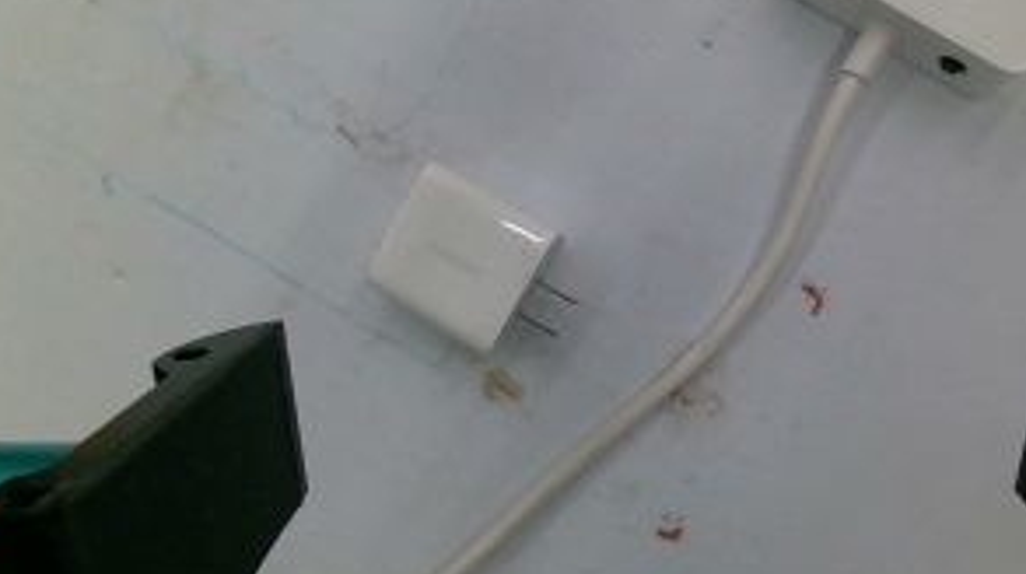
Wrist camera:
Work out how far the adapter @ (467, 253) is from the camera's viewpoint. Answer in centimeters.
about 24.3 cm
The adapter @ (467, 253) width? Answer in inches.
about 1.8 in
